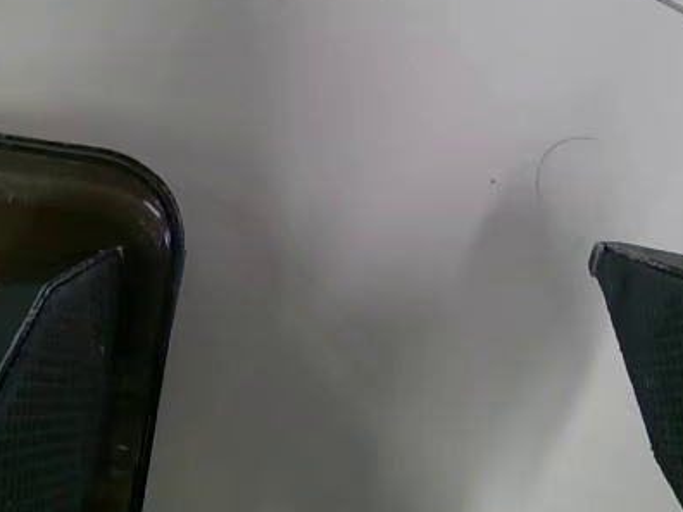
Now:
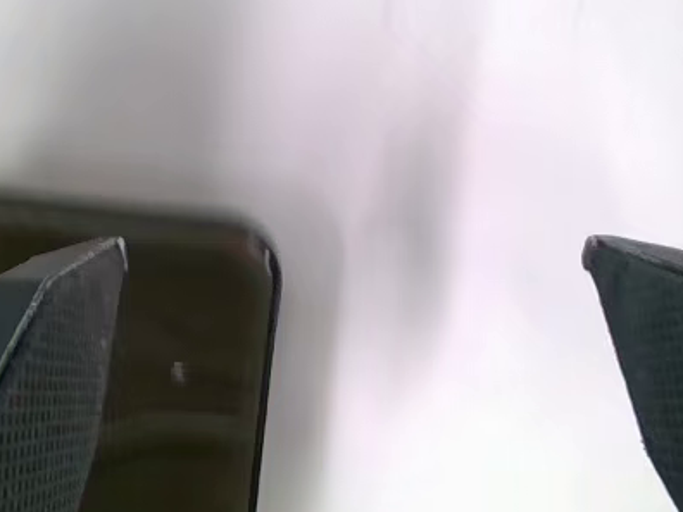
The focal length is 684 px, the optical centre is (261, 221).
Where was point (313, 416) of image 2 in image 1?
out of view
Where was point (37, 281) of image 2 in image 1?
on the gripper
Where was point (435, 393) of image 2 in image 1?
out of view
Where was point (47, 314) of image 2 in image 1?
on the gripper
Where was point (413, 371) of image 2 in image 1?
out of view
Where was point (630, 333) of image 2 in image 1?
on the gripper
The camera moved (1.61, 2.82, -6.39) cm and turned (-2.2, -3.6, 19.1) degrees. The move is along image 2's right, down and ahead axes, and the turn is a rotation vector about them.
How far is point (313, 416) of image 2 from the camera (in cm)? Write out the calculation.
Match in image 1: out of view, so can't triangulate
Depth ≈ 14.7 cm
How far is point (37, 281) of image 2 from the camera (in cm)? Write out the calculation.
Match in image 1: it moves with the camera, so can't triangulate
Depth ≈ 7.5 cm
